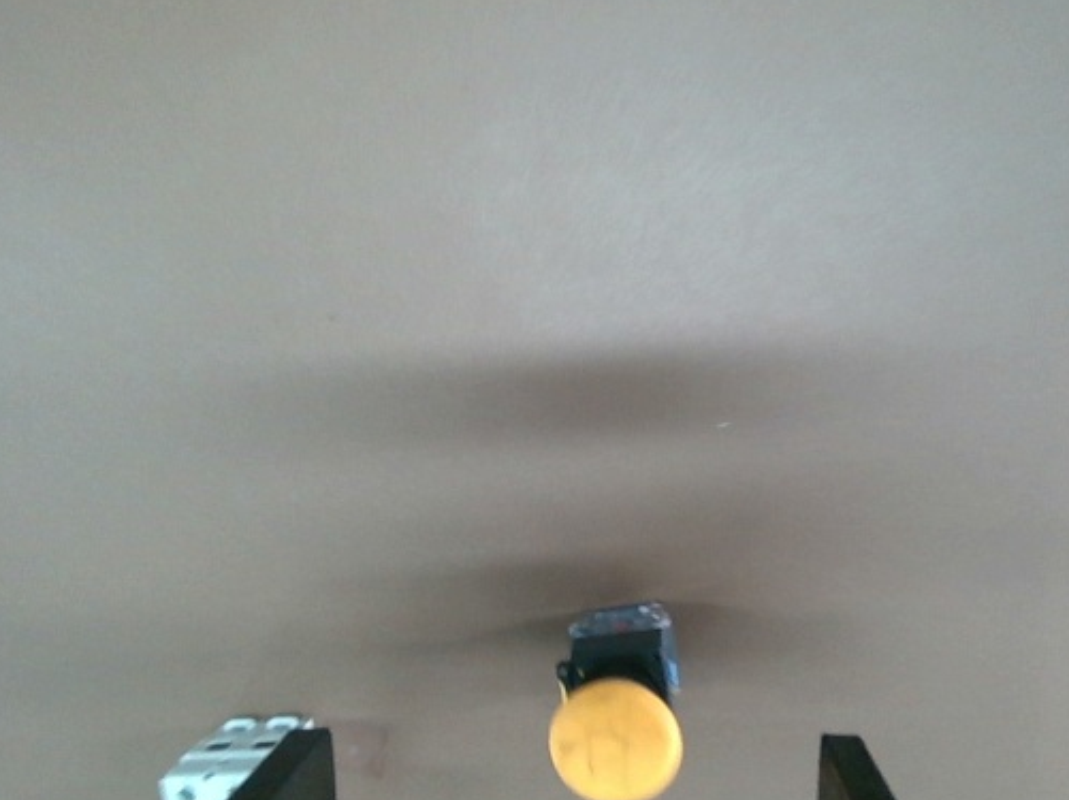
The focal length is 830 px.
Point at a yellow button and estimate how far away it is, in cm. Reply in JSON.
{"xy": [613, 734], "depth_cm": 24.3}
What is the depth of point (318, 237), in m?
0.297
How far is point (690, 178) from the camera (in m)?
0.292
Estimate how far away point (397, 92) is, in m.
0.289
